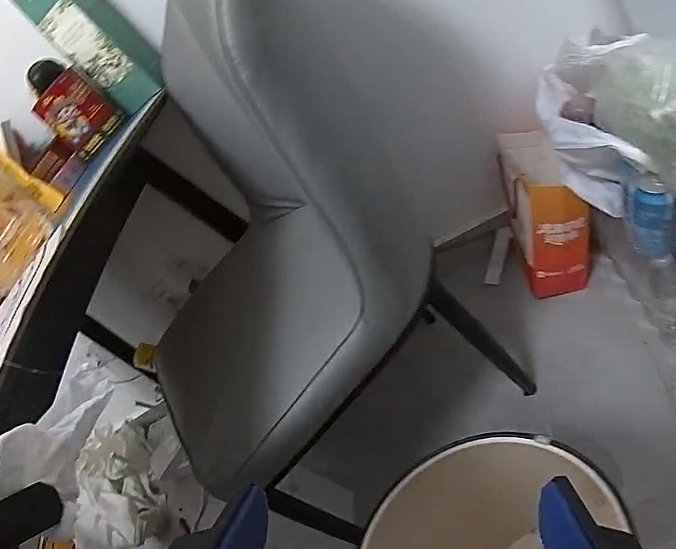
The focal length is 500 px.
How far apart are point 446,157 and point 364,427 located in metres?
0.575

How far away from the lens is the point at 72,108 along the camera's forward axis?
695mm

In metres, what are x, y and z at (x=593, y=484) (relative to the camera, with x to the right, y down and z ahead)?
(0.186, 0.150, 0.306)

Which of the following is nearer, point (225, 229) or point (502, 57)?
point (502, 57)

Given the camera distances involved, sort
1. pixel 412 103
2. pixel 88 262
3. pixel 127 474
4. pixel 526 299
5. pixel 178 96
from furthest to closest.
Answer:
pixel 127 474 → pixel 526 299 → pixel 412 103 → pixel 178 96 → pixel 88 262

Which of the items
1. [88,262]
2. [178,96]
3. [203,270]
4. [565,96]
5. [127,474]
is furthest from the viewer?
[127,474]

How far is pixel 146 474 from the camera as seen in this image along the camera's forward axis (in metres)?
1.334

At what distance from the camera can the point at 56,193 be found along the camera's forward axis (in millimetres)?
665

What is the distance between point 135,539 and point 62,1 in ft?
4.343

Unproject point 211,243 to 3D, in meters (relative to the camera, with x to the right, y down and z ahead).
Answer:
(-0.280, -0.074, 1.085)

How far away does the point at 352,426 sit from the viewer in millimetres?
1022

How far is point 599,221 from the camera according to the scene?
0.781 metres

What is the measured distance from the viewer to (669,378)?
67.8 centimetres

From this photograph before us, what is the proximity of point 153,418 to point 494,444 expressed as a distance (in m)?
1.279

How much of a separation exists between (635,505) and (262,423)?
56.0 cm

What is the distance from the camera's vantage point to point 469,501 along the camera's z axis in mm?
438

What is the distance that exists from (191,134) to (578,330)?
78.4cm

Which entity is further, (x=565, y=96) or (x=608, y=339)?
(x=608, y=339)

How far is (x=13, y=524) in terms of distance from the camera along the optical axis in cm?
13.9

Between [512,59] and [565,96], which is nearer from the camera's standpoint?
[565,96]

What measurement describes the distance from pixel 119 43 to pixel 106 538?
1.312 meters

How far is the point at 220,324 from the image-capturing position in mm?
743

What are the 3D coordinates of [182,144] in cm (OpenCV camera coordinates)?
(-28.0, -23.9, 84.9)
